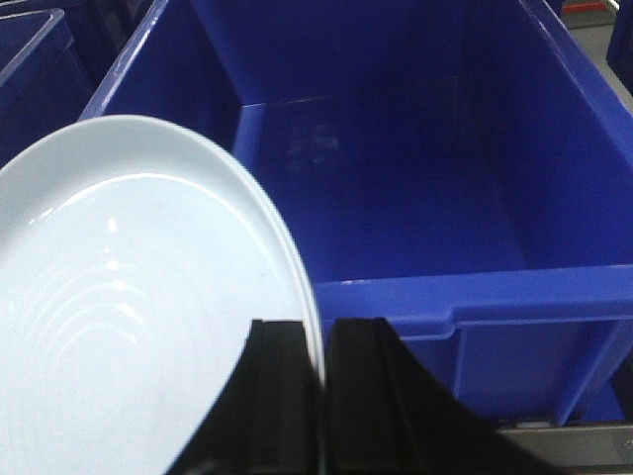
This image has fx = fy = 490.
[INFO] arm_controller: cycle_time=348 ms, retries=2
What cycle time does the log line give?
The log line gives a cycle time of 348 ms.
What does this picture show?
A robot gripper with dark fingers is at the edge of a round white plate, with an open, empty-looking blue bin behind it.
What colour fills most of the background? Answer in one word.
Blue
Is the distance from the camera to the spot at pixel (26, 196) greater than the distance to the spot at pixel (67, 14)?
nope
Out of the spot at pixel (412, 142) and the plate seen at (119, 317), which one is the farther away? Reply in plain English.
The spot at pixel (412, 142), by depth.
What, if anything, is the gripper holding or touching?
It appears to be holding a white plate by its rim.
What's the depth to the open blue crate seen at (415, 198)? Reply in plain English.
18.8 inches, roughly.
